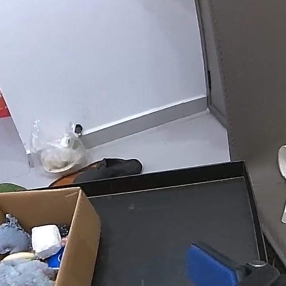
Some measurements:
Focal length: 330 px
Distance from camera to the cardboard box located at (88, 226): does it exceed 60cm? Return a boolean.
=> false
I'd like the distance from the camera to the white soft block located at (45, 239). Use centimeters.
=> approximately 41.4cm
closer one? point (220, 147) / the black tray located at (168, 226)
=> the black tray located at (168, 226)
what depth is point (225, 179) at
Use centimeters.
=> approximately 50.3cm
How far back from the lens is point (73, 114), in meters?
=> approximately 1.396m
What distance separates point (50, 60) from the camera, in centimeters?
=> approximately 124.5cm
